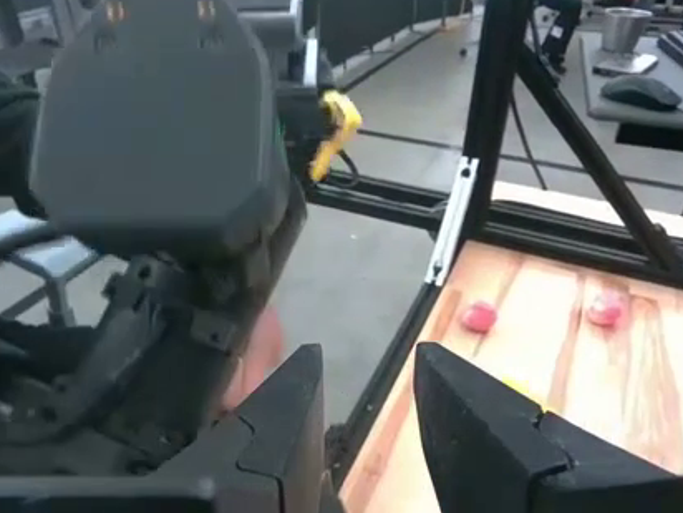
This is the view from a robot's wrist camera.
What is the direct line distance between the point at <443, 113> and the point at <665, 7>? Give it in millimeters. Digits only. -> 1761
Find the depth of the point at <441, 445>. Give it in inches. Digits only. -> 3.4
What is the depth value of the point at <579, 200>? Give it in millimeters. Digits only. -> 766
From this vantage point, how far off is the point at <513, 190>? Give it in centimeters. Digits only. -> 79.3
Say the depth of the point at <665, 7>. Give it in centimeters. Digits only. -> 377.2
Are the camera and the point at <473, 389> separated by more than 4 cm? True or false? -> True
